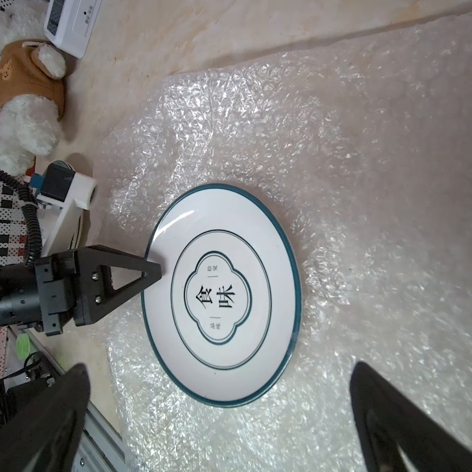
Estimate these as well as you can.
Robot, is the bubble wrap seen at <406, 141> under 0.1m from your finger tips? No
Robot, is the plate seen at <223, 302> under 0.4m from your finger tips? Yes
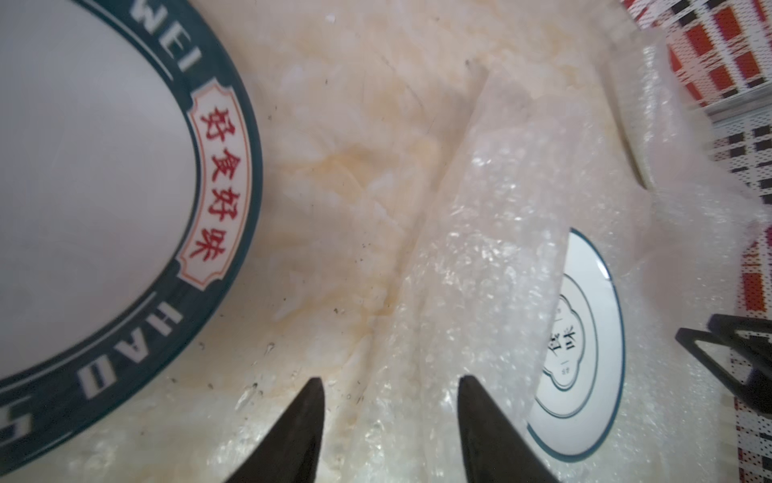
Robot, is the round plate seen at <583, 374> under 0.2m from your finger tips? No
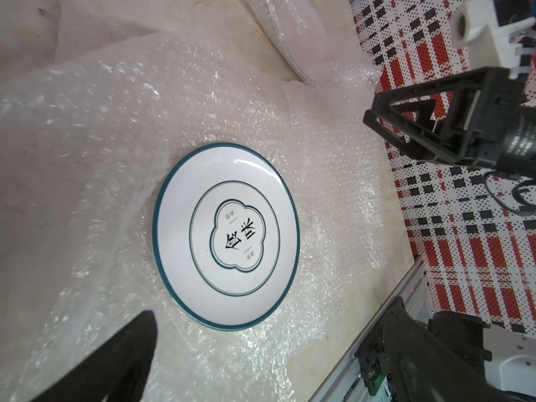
Robot, is the round plate seen at <225, 223> under 0.31m from your finger tips? Yes
